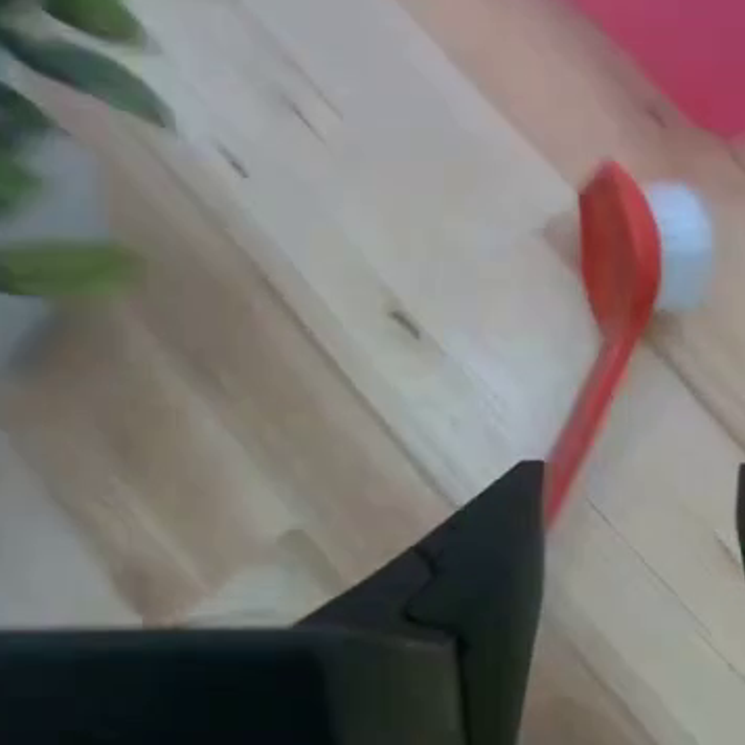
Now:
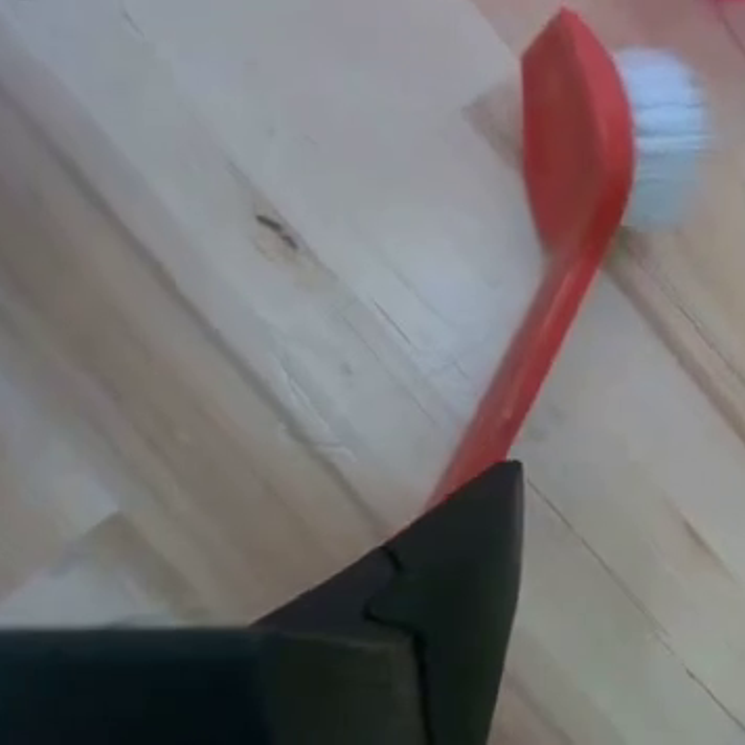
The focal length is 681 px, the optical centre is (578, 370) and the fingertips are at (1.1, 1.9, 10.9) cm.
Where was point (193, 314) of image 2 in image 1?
[347, 384]
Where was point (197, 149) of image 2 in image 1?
[351, 268]
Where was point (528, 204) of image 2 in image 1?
[586, 296]
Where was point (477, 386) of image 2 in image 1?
[551, 431]
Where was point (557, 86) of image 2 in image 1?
[604, 211]
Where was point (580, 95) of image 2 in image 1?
[620, 219]
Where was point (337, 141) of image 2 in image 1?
[446, 258]
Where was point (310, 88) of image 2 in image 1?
[427, 223]
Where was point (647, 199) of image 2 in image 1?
[675, 290]
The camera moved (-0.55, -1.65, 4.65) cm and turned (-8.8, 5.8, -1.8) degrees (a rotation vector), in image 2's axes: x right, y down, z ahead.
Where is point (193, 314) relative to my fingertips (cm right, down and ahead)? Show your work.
In image 1: (347, 384)
Lens distortion: small
Corrected for the turn = (347, 384) rotated by (8.8, -5.8, 1.8) degrees = (266, 268)
Parallax in x = 266 - 193 = 73 px
Pixels from centre = 266 - 578 = -312 px
Depth = (focal length · move right - pixels from centre · move ahead) / parallax = (681 · (-0.55) - (-312) · 4.65) / 73 = (-374.55 - (-1450.8)) / 73 = 1076.25 / 73 = 14.7 cm
Right of the camera = (x - centre x) · depth / focal length = (193 - 578) · 14.7 / 681 = -8.3 cm
Down from the camera = (y - centre y) · depth / focal length = (314 - 370) · 14.7 / 681 = -1.2 cm
Offset = (right, down, depth) - fingertips = (-8.3, -1.2, 14.7) - (1.1, 1.9, 10.9) = (-9.4, -3.1, 3.8) cm
Between the fingers? no
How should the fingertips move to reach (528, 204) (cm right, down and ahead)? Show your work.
In image 1: (586, 296)
Lens distortion: small, but the shift is too small to rely on once the turn is undone
Estimated depth ≈ 16.3 cm
Right of the camera = (x - centre x) · depth / focal length = (528 - 578) · 16.3 / 681 = -1.2 cm
Down from the camera = (y - centre y) · depth / focal length = (204 - 370) · 16.3 / 681 = -4.0 cm
Offset = (right, down, depth) - fingertips = (-1.2, -4.0, 16.3) - (1.1, 1.9, 10.9) = (-2.3, -5.9, 5.4) cm
Between the fingers? no
